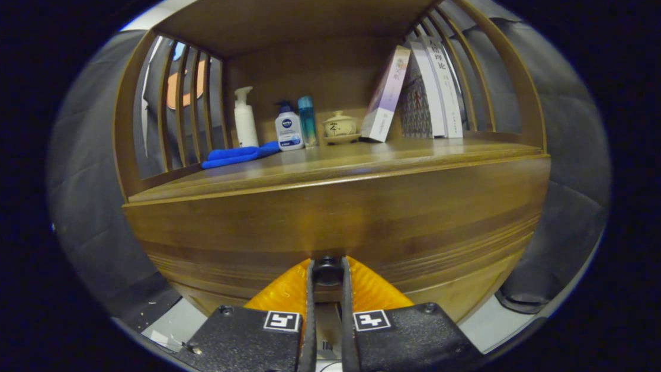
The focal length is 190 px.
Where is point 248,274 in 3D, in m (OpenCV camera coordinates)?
(-0.079, 0.098, 0.153)

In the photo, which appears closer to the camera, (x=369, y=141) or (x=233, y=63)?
(x=369, y=141)

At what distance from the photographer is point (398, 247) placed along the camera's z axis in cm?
13.8

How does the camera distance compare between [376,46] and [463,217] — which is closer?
[463,217]

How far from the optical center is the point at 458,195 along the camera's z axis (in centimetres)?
12.4

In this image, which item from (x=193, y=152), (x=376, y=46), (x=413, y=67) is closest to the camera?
(x=413, y=67)

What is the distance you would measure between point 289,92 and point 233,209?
1.382ft

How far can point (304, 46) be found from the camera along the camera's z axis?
378mm

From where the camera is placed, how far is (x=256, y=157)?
0.34m

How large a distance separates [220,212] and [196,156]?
0.930 feet

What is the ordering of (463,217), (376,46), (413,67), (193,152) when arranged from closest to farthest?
(463,217) < (413,67) < (193,152) < (376,46)

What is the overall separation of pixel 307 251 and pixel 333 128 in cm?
31.7

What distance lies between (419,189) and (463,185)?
40mm

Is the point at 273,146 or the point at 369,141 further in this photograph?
the point at 273,146

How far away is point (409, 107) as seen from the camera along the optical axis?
1.189ft

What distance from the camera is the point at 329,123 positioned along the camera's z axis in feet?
1.26

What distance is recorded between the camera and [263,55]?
38.5 cm

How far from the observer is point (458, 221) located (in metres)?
0.13

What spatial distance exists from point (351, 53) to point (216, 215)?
0.52m

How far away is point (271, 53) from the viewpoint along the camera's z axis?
0.38m

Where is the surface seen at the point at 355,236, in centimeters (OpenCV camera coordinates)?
(1.9, 4.3, 13.6)

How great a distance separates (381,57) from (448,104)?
0.875ft

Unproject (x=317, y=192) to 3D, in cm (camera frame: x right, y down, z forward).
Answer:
(-0.8, 0.5, 12.7)
